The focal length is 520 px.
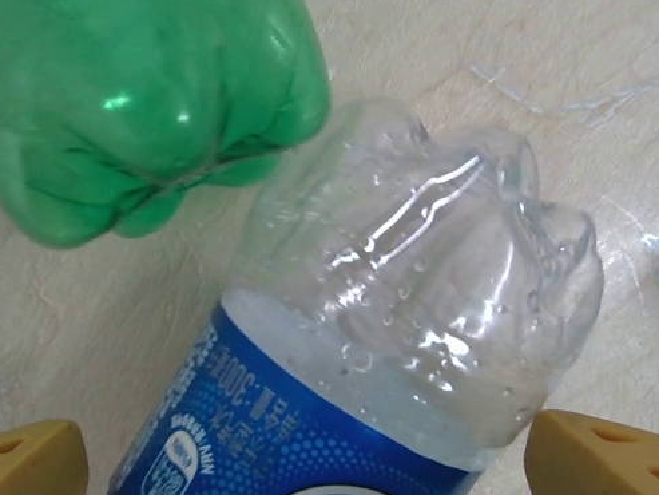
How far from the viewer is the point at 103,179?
7.6 centimetres

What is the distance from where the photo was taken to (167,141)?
0.249 feet

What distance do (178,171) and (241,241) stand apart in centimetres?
4.8

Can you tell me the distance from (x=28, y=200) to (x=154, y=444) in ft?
0.14

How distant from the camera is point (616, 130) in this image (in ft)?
0.45

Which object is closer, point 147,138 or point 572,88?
point 147,138

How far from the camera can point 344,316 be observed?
7.8 cm

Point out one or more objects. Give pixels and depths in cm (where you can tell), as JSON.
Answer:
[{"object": "clear blue-labelled plastic bottle", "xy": [409, 332]}, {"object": "green plastic bottle", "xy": [128, 78], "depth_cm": 7.3}]

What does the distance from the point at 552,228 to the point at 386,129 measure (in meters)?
0.05

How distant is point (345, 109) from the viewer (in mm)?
128

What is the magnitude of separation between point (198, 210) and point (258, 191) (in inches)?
0.61

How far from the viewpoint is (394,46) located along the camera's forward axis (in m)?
0.13

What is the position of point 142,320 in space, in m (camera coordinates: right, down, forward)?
(-0.046, 0.018, 0.125)

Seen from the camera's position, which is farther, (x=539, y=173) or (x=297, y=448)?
(x=539, y=173)

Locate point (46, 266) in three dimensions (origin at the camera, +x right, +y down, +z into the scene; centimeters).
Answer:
(-6.9, 0.5, 12.2)

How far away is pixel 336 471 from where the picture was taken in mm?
68

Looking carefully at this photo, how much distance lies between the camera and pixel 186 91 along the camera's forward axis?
2.99 inches

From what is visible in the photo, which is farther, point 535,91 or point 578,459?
point 535,91
